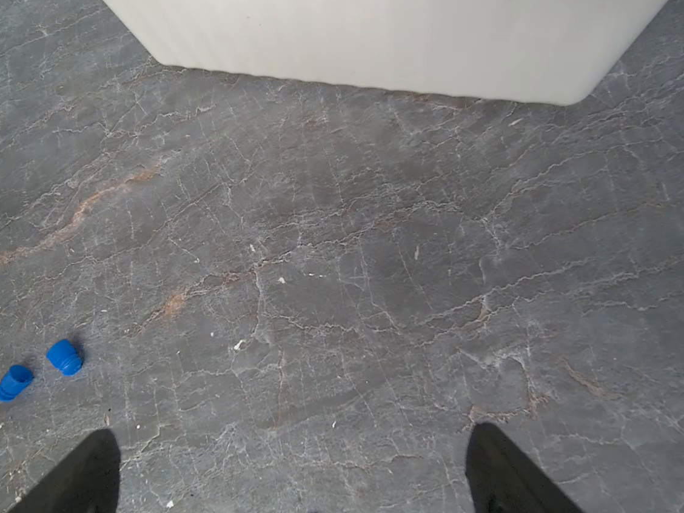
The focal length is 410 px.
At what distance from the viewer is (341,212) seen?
0.273 m

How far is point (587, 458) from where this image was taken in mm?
229

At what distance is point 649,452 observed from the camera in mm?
227

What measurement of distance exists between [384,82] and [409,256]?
0.358ft

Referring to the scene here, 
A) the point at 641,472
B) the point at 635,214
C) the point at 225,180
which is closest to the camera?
the point at 641,472

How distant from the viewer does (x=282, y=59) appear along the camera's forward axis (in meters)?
0.268

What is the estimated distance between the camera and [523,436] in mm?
234

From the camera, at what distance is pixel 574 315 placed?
244mm

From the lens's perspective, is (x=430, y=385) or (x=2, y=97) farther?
(x=2, y=97)

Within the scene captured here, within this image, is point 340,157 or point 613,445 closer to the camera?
point 613,445

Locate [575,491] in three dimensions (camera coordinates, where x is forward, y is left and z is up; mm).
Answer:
(227, -113, -108)

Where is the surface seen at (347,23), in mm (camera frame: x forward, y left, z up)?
(226, -2, 123)

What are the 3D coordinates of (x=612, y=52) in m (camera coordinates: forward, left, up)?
(0.216, -0.132, 0.095)

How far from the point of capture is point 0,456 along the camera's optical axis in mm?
262

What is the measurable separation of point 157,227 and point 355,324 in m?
0.159

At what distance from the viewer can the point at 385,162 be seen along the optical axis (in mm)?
277

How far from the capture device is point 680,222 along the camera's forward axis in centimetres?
24.9

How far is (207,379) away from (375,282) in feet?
0.402

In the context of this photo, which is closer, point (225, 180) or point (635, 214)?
point (635, 214)

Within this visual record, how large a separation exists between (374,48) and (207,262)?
169 mm

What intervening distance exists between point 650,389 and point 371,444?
0.143 metres

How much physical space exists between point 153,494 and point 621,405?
265 millimetres

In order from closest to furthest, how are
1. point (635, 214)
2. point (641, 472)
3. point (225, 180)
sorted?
point (641, 472) → point (635, 214) → point (225, 180)
